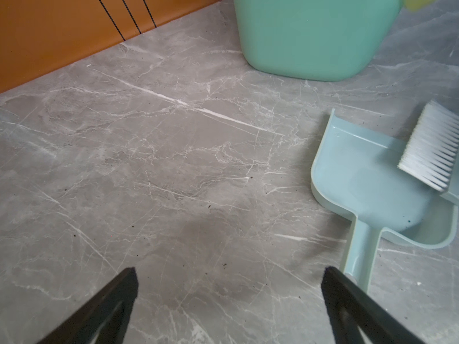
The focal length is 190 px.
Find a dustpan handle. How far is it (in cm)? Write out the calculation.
Position in the image: (364, 237)
Edge pixels: (345, 250), (374, 258)
Apparent span = √((374 - 345)² + (258 - 250)²) = 30 px
Actual span ≈ 2.7 cm
Distance from the camera = focal length · actual span / apparent span = 190 · 2.7 / 30 = 17.1 cm
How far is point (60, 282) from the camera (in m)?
0.219
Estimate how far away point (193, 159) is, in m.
0.254
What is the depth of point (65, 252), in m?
0.232
